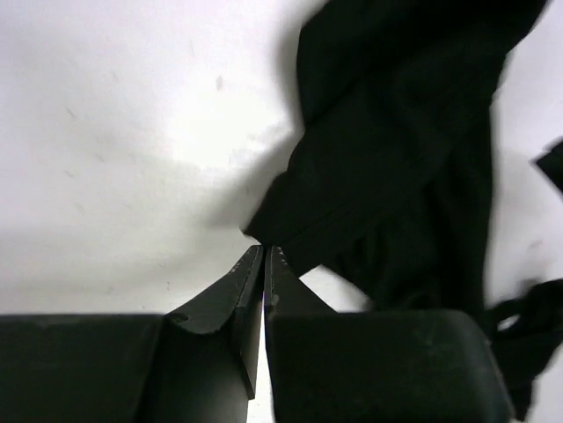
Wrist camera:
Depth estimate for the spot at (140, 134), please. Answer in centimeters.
It's roughly 18.0 centimeters from the lens.

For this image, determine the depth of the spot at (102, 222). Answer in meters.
I'd say 0.174 meters.

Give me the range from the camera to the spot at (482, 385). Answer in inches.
1.2 inches.

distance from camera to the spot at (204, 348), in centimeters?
I'd estimate 4.6 centimeters.

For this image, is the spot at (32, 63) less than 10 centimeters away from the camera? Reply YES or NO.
NO

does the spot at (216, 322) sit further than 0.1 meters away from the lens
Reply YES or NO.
NO

